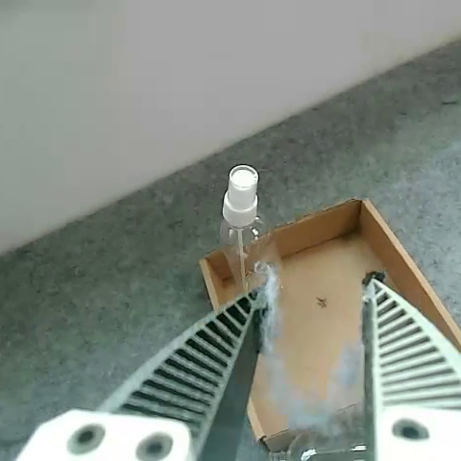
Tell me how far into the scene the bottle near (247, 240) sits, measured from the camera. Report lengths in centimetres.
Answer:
30.6 cm
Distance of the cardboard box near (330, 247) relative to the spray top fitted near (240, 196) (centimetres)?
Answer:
15.0 cm
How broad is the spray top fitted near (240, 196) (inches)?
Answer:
0.8 in
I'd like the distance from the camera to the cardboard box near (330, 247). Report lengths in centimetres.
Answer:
39.6 cm
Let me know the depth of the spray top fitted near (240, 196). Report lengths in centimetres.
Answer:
27.0 cm
